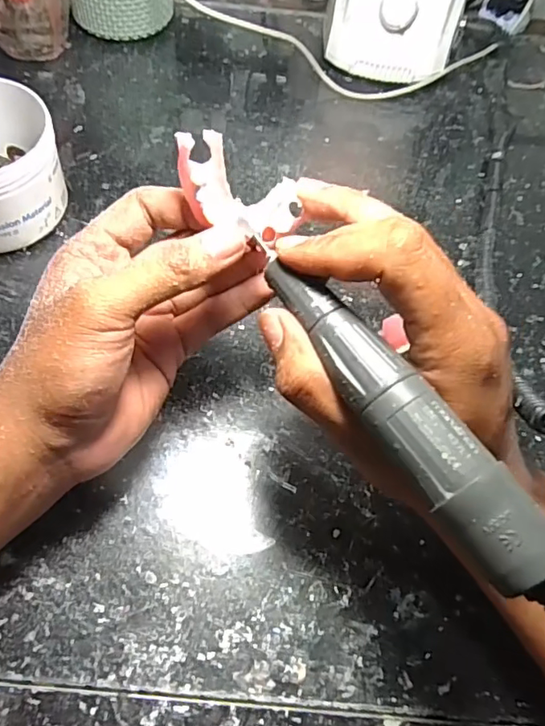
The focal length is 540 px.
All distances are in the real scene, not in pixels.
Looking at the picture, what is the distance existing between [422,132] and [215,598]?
386 millimetres

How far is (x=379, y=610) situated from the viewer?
257 millimetres

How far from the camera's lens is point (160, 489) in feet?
0.904

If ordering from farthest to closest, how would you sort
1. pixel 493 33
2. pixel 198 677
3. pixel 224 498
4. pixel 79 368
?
pixel 493 33 > pixel 224 498 > pixel 198 677 > pixel 79 368

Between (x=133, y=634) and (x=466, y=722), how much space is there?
15.5 centimetres

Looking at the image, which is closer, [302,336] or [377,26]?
[302,336]

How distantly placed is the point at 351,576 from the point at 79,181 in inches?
12.31

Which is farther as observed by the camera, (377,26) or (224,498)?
(377,26)

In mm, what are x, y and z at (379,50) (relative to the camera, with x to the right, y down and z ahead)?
(83, -245, 453)

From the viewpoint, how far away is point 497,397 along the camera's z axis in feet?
0.669

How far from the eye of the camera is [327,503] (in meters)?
0.282

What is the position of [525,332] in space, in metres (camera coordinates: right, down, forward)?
(0.159, -0.018, 0.358)

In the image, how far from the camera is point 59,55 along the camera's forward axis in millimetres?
449

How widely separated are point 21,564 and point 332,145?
362 mm

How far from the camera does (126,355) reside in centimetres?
21.4

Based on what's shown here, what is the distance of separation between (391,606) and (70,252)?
0.221 metres

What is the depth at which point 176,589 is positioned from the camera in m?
0.250

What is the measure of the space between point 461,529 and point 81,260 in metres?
0.183

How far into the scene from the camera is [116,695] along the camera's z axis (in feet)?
0.742

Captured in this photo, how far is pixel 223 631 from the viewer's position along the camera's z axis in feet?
0.798

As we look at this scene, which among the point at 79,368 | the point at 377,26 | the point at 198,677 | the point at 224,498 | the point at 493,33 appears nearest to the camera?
the point at 79,368

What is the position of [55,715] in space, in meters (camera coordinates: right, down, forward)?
(-0.093, 0.152, 0.219)
